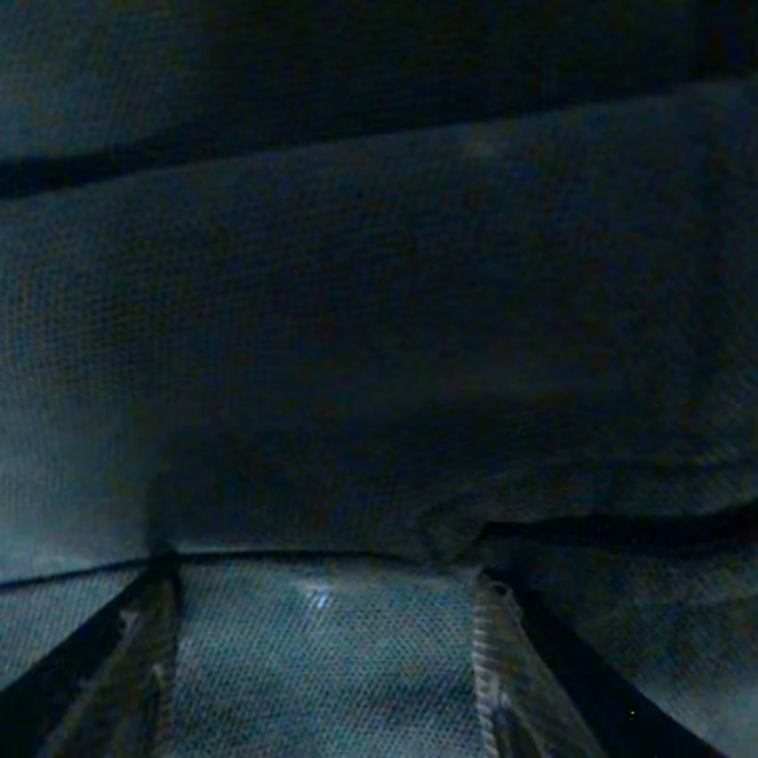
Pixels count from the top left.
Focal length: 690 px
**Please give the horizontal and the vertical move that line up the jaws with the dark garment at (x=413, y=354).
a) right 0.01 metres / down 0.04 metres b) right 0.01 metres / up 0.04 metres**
b)

